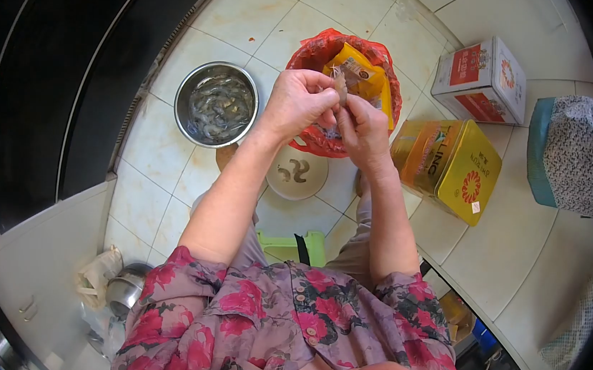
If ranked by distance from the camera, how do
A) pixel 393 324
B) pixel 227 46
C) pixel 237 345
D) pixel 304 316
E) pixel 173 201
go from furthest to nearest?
pixel 173 201 → pixel 227 46 → pixel 304 316 → pixel 393 324 → pixel 237 345

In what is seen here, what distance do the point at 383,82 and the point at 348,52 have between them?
4.02 inches

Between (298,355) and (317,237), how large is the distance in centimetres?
62.3

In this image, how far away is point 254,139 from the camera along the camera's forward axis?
0.812 ft

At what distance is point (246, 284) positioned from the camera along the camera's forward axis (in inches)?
10.75

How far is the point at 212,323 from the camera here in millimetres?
188

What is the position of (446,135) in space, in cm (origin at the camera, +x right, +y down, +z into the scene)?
(41.6, -13.6, 49.5)

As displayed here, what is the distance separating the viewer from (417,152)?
606 millimetres

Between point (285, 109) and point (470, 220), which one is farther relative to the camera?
point (470, 220)

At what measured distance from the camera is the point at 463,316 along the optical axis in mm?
854

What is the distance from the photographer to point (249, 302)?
0.769ft

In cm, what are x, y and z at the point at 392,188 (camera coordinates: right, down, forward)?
(13.5, 0.4, 29.1)

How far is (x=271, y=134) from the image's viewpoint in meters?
0.244

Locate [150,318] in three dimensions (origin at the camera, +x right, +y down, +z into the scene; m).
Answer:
(-0.160, 0.150, 0.171)

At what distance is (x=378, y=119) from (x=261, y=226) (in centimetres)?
66.3

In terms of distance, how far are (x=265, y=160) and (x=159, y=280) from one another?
0.642ft

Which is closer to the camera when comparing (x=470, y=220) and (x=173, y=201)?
(x=470, y=220)

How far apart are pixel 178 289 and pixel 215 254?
0.080 m

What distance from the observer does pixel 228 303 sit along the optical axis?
0.711 feet

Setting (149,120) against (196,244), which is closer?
(196,244)

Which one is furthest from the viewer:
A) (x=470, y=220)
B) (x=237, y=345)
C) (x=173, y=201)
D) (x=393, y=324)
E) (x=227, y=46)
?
(x=173, y=201)

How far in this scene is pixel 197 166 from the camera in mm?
749

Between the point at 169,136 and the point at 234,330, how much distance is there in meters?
0.735
